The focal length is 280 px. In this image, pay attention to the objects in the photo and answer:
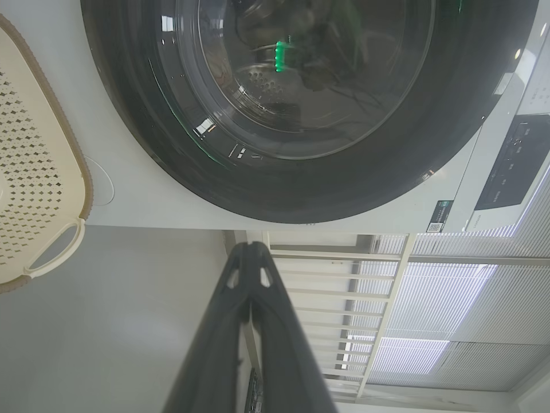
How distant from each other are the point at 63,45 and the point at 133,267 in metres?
0.573

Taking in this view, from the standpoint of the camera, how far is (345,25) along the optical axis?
0.343 m

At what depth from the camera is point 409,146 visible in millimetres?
350

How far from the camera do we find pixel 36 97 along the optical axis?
337mm

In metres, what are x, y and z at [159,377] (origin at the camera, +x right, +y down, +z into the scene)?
(-0.378, 0.561, 0.889)

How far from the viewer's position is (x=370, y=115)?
1.214 ft

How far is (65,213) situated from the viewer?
0.397m

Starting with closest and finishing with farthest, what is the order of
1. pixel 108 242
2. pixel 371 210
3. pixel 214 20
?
pixel 214 20 < pixel 371 210 < pixel 108 242

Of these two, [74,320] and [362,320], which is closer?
[74,320]

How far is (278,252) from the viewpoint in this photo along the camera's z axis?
5.689 ft

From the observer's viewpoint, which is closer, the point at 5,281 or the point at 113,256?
the point at 5,281

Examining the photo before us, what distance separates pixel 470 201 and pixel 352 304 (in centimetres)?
170.8

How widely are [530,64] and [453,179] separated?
0.508 feet

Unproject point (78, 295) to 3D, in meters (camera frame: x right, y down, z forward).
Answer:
(-0.406, 0.184, 0.546)

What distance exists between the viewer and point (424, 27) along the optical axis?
1.018 feet

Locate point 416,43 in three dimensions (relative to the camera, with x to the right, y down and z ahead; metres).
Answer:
(0.163, -0.188, 0.322)

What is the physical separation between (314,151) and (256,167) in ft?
0.278

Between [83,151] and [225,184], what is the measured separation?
0.252 meters

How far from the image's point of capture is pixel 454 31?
28.7 centimetres

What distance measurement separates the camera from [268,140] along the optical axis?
16.21 inches

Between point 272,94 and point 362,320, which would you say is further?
point 362,320

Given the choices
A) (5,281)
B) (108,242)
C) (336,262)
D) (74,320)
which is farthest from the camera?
(336,262)

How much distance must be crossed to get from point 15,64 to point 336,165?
1.391ft
